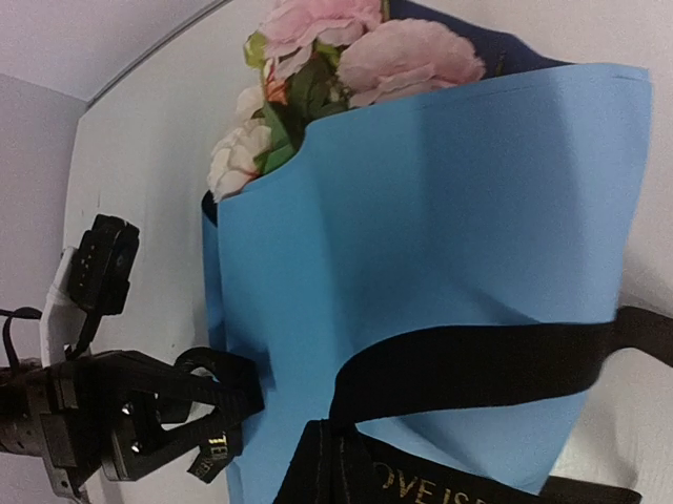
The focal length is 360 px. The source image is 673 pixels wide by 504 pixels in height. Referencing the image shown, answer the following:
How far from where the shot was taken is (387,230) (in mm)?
153

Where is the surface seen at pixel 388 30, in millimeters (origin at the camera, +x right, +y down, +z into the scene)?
(28, -103, 145)

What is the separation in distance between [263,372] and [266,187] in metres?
0.108

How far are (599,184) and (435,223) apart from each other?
0.229 ft

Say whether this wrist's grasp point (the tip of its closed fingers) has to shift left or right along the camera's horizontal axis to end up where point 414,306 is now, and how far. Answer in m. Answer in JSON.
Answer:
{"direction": "right", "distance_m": 0.034}

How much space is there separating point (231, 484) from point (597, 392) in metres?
0.287

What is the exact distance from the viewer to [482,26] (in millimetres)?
197

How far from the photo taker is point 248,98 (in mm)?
221

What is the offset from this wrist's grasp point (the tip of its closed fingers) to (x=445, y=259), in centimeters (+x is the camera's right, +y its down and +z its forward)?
(4.5, -4.8, 4.9)

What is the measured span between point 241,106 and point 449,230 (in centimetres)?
16.2

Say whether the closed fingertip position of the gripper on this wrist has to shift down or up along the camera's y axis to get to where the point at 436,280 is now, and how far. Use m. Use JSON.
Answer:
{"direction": "up", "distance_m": 0.040}

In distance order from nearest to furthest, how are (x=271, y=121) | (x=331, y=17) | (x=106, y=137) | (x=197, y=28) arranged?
(x=331, y=17) → (x=271, y=121) → (x=197, y=28) → (x=106, y=137)

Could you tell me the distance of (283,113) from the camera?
19.0cm

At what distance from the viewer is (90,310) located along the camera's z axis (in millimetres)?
165

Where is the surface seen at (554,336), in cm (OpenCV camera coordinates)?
(8.7, 3.3, 11.9)

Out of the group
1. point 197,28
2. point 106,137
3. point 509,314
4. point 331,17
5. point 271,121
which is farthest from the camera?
point 106,137

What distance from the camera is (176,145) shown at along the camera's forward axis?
1.129 ft

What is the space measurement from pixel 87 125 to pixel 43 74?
5.52 inches

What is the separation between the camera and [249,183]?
0.207 m

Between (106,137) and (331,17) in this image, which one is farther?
(106,137)

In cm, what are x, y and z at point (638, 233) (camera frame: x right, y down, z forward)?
(16.8, -1.0, 14.7)

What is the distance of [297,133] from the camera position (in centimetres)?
18.9

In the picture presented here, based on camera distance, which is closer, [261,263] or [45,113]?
[261,263]

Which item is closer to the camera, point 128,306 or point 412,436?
point 412,436

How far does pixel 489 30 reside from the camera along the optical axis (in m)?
0.194

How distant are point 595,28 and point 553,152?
0.142 metres

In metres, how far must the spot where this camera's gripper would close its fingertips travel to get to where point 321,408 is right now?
0.092
